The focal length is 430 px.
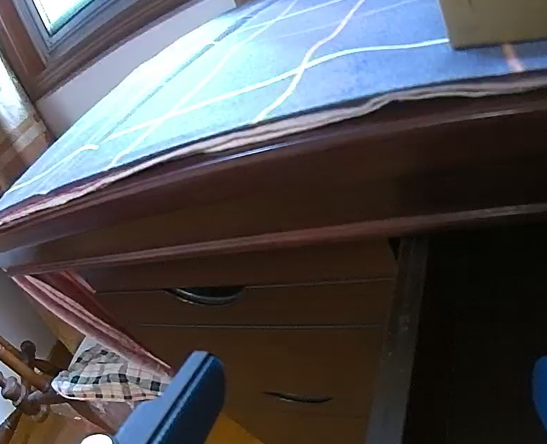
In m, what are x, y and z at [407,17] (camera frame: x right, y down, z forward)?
(0.065, -0.109, 0.201)

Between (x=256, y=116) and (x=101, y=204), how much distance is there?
95mm

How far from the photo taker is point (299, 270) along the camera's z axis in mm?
255

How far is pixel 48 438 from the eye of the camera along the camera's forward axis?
1176mm

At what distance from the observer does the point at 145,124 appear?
24.2 cm

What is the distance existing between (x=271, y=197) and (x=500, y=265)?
0.159 m

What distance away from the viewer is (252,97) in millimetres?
186

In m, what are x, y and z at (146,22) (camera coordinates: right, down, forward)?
(-0.287, -0.411, 0.817)

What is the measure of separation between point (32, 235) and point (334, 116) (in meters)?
0.225

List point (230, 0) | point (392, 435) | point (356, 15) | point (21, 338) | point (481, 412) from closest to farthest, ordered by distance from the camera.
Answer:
point (392, 435) < point (481, 412) < point (356, 15) < point (230, 0) < point (21, 338)

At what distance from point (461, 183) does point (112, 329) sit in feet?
1.462

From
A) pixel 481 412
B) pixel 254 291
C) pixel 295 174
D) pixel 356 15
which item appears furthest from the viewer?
pixel 254 291

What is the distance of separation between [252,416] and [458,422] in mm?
358

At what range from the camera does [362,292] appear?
0.251 metres

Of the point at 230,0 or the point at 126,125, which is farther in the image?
the point at 230,0

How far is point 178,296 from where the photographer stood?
0.337m

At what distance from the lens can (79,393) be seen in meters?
0.926

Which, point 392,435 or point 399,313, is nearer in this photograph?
point 392,435

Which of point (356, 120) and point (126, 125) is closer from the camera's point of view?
point (356, 120)

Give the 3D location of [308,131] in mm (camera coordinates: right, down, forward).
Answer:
(11, -30, 142)

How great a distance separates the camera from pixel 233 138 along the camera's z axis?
0.160m

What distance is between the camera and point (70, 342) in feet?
4.439

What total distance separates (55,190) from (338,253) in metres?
0.170
